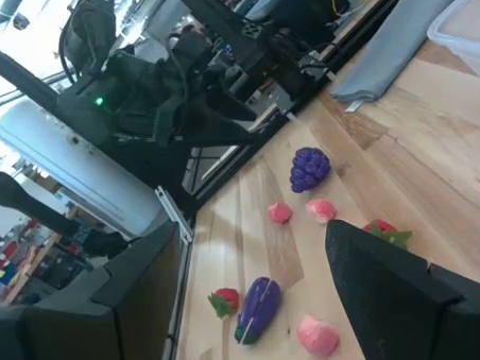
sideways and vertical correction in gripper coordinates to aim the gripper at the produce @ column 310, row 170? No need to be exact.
Right 10 cm; down 10 cm

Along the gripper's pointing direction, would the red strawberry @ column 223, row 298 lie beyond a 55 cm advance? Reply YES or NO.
NO

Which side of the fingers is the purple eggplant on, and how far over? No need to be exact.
Right 3 cm

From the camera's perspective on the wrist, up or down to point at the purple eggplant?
Down

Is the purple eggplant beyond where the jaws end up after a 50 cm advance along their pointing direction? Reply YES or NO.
NO

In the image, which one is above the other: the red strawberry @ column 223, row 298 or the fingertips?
The fingertips

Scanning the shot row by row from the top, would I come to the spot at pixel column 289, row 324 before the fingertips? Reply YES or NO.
NO

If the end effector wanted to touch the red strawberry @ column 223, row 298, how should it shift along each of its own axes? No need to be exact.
Left 1 cm; down 24 cm; forward 25 cm

